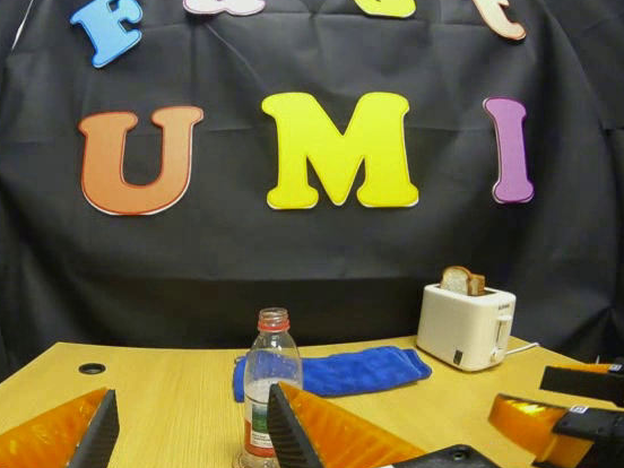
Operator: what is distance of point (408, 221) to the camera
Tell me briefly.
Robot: The camera sees point (408, 221) at a depth of 775 mm.
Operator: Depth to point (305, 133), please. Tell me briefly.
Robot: Point (305, 133) has a depth from the camera of 744 mm.
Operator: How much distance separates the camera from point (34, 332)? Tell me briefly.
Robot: Looking through the camera, point (34, 332) is about 623 mm away.
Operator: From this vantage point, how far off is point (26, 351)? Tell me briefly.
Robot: In camera coordinates, point (26, 351) has a depth of 615 mm.
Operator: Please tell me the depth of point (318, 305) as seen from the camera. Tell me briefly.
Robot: The depth of point (318, 305) is 733 mm.
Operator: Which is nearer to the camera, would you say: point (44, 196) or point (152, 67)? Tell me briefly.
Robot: Point (44, 196) and point (152, 67) differ in depth, and the closer of them is point (44, 196).
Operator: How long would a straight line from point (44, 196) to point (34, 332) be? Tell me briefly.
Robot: Taking depth into account, point (44, 196) and point (34, 332) are 380 mm apart.
